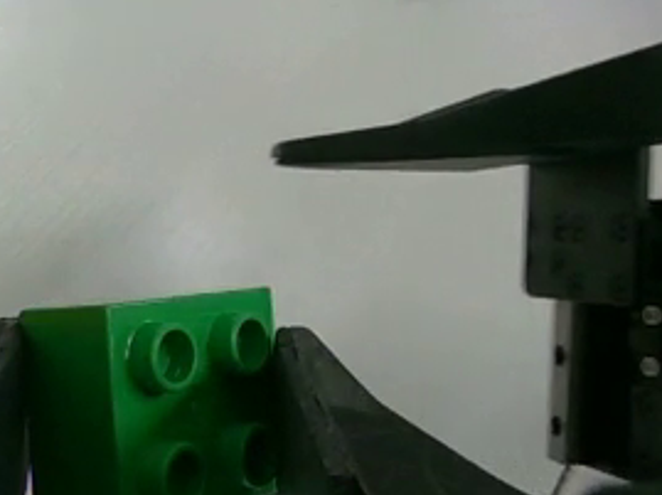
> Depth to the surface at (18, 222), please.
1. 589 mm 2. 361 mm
2.
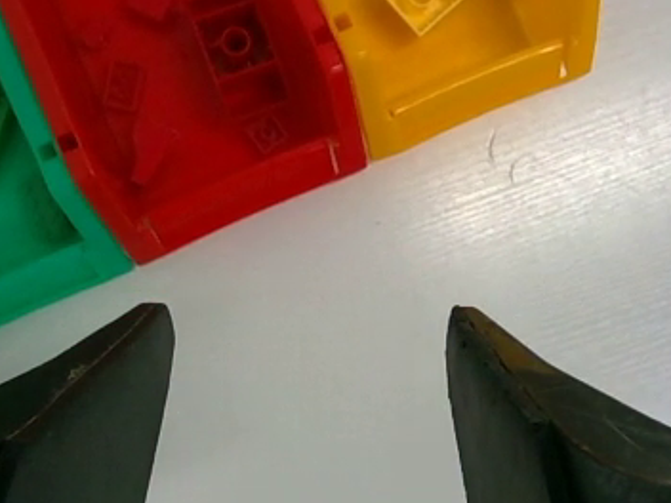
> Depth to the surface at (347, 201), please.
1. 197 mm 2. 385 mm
2.
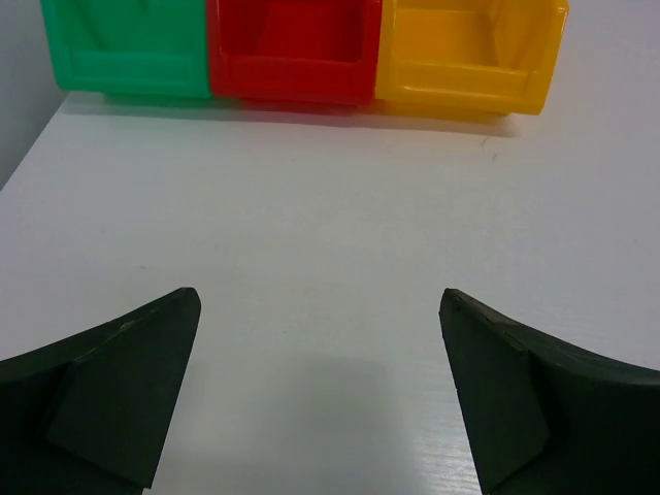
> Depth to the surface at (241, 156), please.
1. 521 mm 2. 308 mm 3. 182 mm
2.
